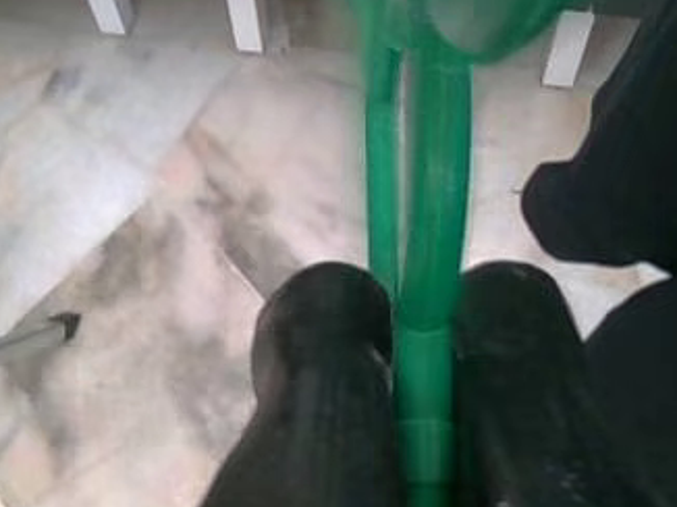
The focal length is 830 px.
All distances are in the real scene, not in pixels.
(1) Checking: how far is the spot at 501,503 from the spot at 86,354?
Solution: Best guess: 89.9 cm.
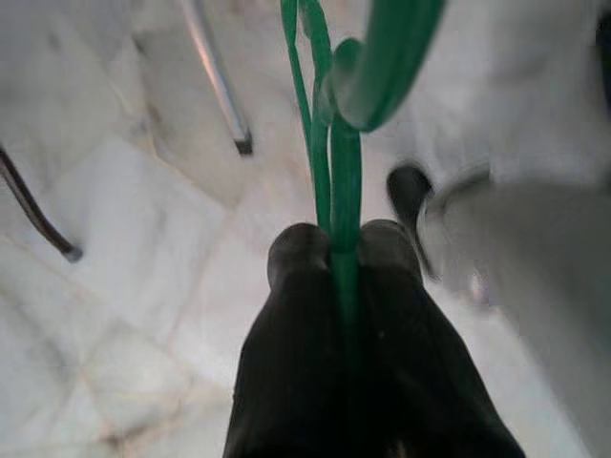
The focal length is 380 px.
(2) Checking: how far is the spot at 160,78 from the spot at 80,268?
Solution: Best guess: 37.1 cm.
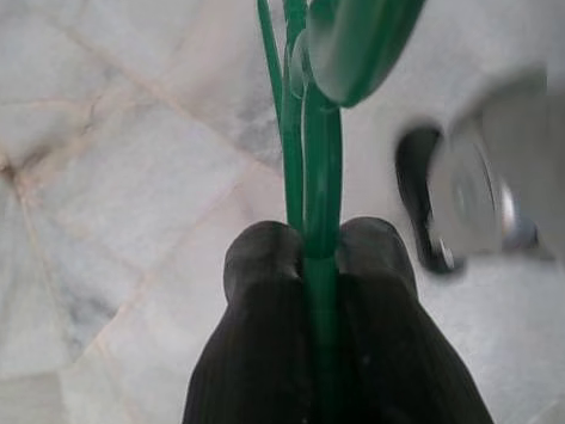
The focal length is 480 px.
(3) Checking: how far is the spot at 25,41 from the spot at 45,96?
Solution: Best guess: 8.0 cm.
